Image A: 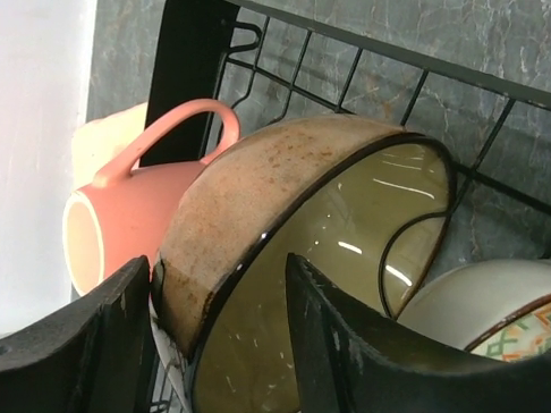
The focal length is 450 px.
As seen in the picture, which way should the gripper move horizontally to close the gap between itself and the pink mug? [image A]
Left
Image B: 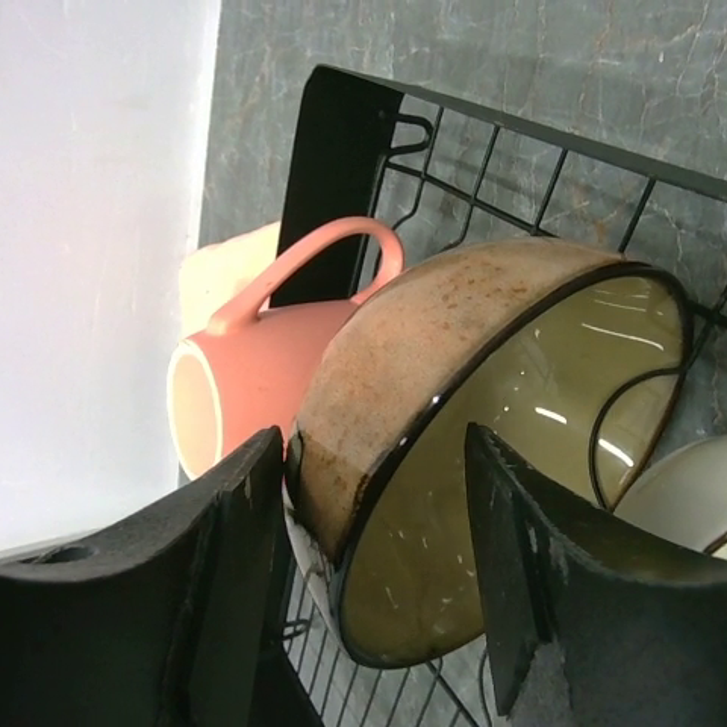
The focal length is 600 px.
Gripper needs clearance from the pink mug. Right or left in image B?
Right
